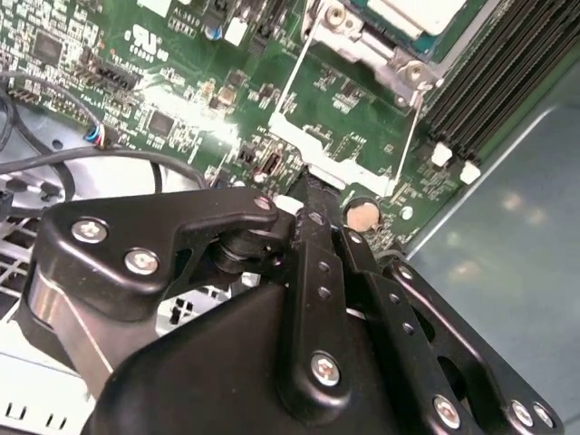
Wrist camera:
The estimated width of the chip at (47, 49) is 1.2 centimetres.
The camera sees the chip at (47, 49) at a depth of 16.5 centimetres.
